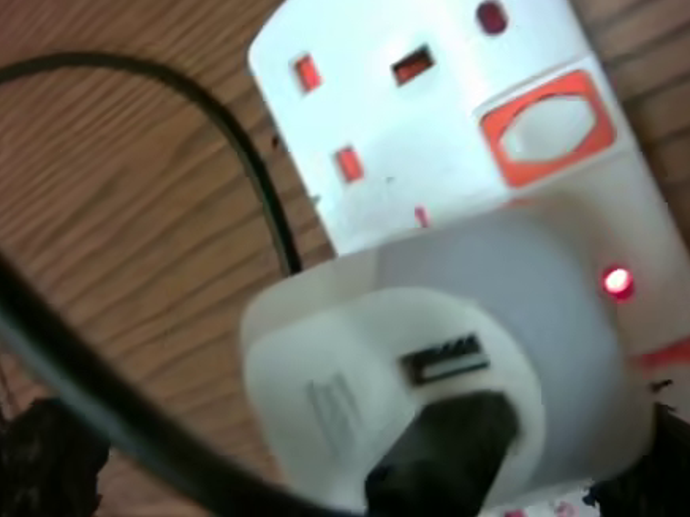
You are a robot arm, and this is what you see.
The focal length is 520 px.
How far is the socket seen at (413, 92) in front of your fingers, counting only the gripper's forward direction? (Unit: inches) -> roughly 1.3 inches
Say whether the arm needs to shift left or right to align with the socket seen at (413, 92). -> right
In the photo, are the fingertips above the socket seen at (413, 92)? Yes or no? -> no
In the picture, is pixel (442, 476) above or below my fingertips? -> below
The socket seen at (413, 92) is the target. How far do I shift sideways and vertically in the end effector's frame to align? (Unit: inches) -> 0.4 inches right, 2.1 inches up
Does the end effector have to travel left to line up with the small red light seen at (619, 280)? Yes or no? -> no
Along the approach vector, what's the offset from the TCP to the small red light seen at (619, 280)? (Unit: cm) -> roughly 1.1 centimeters
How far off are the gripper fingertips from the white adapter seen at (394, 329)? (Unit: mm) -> roughly 27 millimeters
